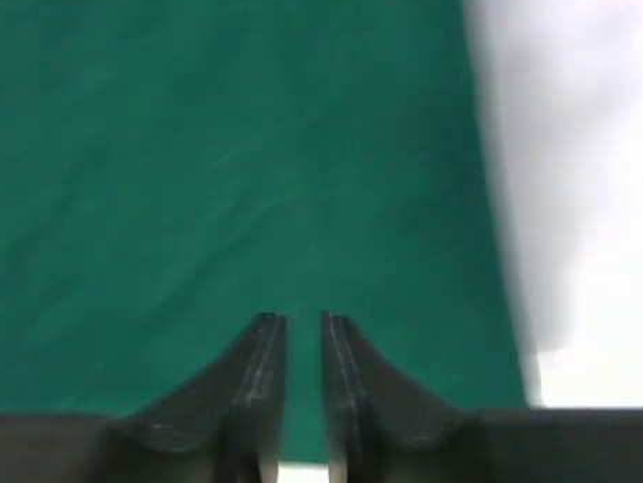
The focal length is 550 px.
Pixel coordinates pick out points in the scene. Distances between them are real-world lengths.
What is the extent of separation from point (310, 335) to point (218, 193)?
8.6cm

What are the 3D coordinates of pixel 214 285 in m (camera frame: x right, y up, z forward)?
(-0.055, -0.023, 0.280)

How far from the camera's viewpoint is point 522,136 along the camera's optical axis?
24.9 cm

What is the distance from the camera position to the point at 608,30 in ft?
0.750

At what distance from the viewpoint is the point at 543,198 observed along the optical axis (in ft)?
0.843

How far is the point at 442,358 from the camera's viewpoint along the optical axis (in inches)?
10.66

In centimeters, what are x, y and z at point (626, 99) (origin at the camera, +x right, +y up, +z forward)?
(13.0, 6.0, 23.6)

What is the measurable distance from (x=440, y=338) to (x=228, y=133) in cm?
14.5

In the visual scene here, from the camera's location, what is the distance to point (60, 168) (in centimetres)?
28.9

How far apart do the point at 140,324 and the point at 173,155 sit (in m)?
0.091

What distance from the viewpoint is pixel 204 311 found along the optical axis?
280 millimetres

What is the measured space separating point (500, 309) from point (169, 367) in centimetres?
16.9

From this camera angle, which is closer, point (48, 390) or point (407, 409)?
point (407, 409)

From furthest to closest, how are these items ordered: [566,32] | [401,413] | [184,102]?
[184,102] → [566,32] → [401,413]

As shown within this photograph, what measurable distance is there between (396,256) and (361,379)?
18.3cm

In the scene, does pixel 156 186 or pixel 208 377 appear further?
pixel 156 186

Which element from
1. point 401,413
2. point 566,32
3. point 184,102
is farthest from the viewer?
point 184,102

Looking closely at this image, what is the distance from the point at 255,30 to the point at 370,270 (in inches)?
5.00

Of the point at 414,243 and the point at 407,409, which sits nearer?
the point at 407,409

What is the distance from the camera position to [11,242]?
0.305 meters

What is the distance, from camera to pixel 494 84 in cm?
24.3

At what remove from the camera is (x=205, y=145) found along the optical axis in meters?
0.272

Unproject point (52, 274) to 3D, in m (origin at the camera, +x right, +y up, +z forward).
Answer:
(-0.151, -0.018, 0.302)
